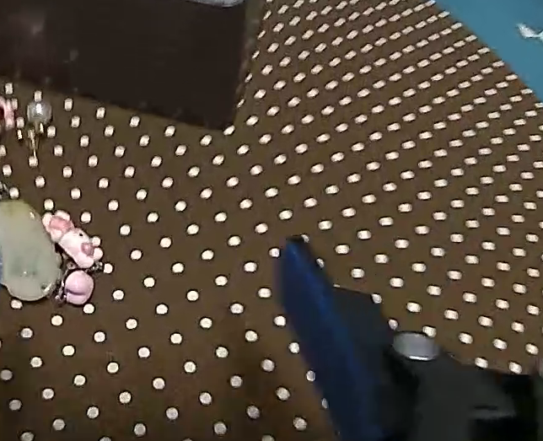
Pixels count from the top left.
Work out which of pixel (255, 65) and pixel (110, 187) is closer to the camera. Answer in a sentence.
Of pixel (255, 65) and pixel (110, 187), the shallower in depth is pixel (110, 187).
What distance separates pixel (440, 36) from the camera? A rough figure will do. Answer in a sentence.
From the viewpoint of this photo, pixel (440, 36) is 28 centimeters away.
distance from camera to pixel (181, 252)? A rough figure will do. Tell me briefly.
Pixel (181, 252) is at a depth of 19 centimeters.
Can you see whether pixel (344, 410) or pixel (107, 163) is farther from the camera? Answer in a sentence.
Of pixel (344, 410) and pixel (107, 163), the one sitting further away is pixel (107, 163).
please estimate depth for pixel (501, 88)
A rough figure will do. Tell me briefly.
The scene depth at pixel (501, 88) is 27 centimeters.
